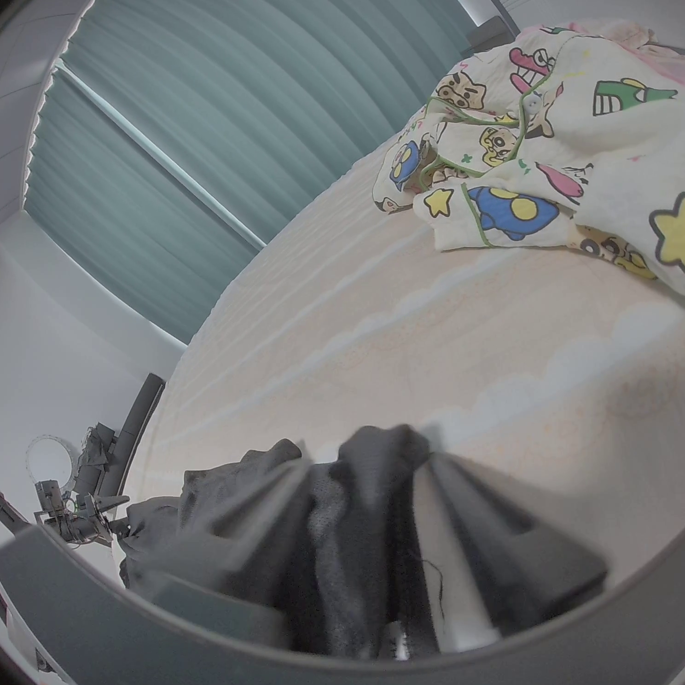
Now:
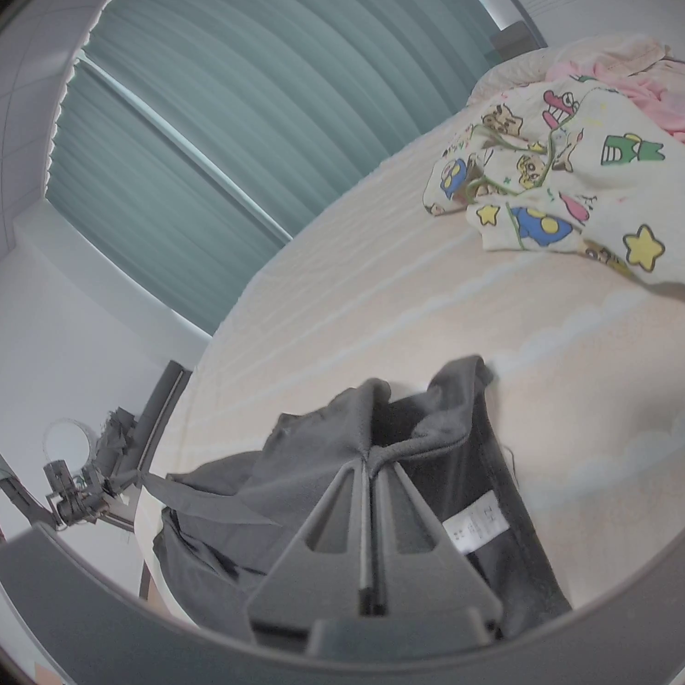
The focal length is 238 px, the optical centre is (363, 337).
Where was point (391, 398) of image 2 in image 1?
[301, 461]
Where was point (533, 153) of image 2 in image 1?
[501, 127]
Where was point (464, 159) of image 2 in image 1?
[416, 141]
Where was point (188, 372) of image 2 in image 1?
[164, 386]
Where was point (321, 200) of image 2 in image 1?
[297, 207]
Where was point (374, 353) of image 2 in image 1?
[297, 390]
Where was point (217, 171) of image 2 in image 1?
[190, 179]
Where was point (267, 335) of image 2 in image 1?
[221, 354]
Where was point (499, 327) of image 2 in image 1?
[446, 367]
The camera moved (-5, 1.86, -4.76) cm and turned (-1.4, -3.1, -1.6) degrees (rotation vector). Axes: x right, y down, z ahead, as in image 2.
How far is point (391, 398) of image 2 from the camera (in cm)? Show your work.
Match in image 1: (301, 461)
Lens distortion: too large to triangulate
Estimated depth ≈ 17.3 cm
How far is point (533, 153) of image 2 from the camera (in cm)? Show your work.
Match in image 1: (501, 127)
Lens distortion: too large to triangulate
Estimated depth ≈ 17.3 cm
